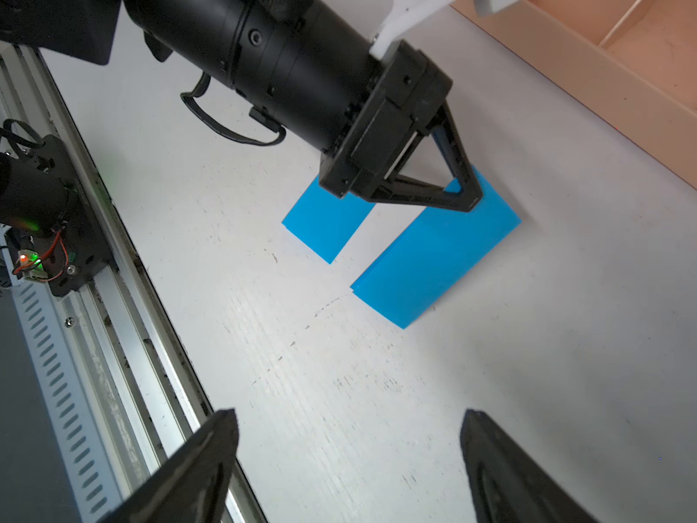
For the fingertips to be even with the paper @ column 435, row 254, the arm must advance 13.0 centimetres.
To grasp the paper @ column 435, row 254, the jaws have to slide right.
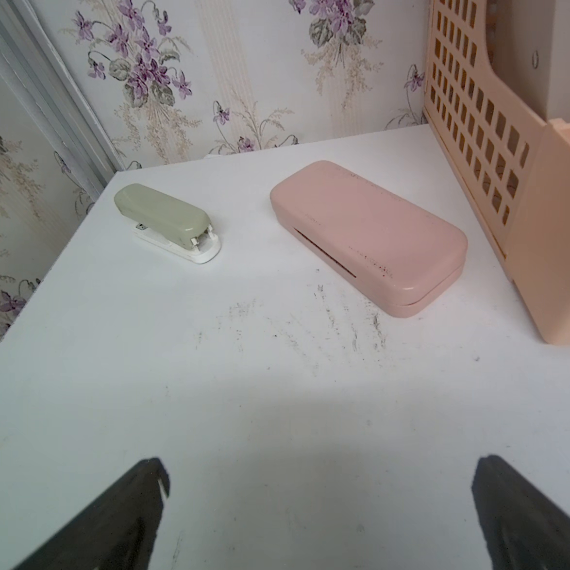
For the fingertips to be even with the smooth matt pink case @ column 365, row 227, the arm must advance 16.3 centimetres.
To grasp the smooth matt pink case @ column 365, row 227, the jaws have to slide right.
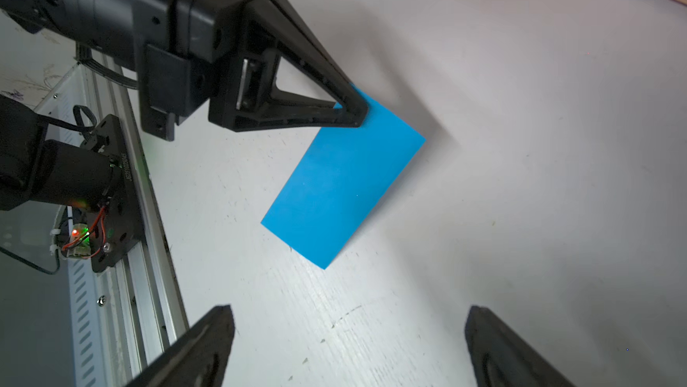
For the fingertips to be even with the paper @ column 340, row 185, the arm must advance 9.6 centimetres.
